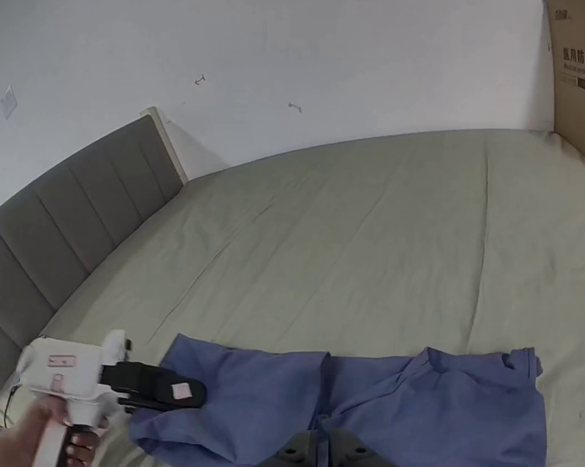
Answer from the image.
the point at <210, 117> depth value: 1.22 m.
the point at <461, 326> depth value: 0.31 m.
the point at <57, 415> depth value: 0.24 m.
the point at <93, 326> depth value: 0.58 m.
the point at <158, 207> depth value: 1.19 m.
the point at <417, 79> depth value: 0.93 m.
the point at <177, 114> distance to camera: 1.24 m.
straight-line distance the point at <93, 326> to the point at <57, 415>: 0.38 m.
